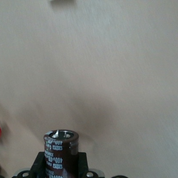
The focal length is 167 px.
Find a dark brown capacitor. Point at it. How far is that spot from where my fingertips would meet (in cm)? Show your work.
Where the fingertips would meet: at (61, 167), depth ≈ 16.4 cm
Dark brown capacitor: at (61, 156), depth ≈ 13.0 cm
Forward = object depth − fingertip depth = 13.0 − 16.4 = -3.4 cm
Right of the fingertips ≈ 0.2 cm
Down from the fingertips ≈ -2.2 cm
Distance = √(forward² + right² + down²) = √((-3.4)² + 0.2² + (-2.2)²) = 4.1 cm
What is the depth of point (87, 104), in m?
0.168
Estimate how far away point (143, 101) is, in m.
0.154
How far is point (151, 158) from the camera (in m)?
0.161
